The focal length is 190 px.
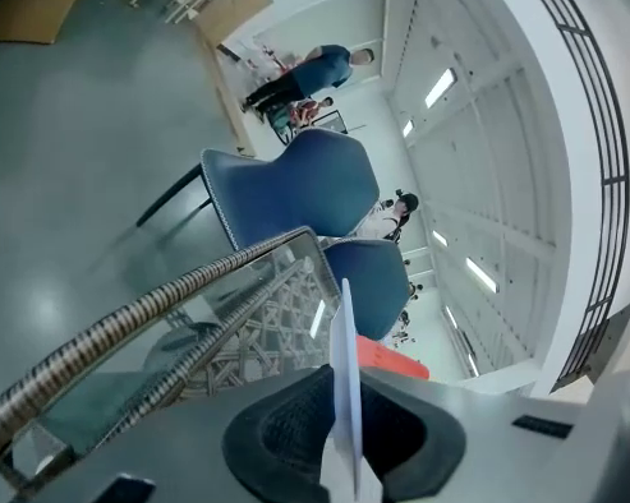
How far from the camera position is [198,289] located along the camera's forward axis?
141 millimetres

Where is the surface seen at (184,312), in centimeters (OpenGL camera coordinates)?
(-9.7, -4.3, -12.6)

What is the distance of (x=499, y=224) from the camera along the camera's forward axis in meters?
2.23

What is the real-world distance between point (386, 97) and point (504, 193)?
15.352 feet

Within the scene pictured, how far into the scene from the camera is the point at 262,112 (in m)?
2.59

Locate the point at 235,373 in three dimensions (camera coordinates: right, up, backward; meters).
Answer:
(-0.072, -0.105, -0.145)

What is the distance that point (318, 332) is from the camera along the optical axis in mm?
310

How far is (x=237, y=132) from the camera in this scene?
64.03 inches

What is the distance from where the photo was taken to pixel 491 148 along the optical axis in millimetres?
1891

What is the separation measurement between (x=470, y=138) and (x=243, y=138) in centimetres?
323.9

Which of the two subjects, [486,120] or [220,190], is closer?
[220,190]

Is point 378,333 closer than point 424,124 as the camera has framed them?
Yes

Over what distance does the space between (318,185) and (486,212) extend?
11.030ft

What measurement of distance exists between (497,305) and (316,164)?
13.737 feet

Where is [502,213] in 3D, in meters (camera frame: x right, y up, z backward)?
(2.724, 0.632, -2.086)

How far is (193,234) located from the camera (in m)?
0.88

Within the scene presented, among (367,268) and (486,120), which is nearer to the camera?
(367,268)

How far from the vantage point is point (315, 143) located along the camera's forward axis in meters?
0.74

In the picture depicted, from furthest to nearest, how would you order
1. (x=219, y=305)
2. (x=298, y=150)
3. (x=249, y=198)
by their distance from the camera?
1. (x=298, y=150)
2. (x=249, y=198)
3. (x=219, y=305)

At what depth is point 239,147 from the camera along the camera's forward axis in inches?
64.26

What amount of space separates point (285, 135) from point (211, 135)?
7.911 ft

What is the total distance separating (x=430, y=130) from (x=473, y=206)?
78.79 inches

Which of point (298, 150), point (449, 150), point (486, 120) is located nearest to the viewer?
point (298, 150)
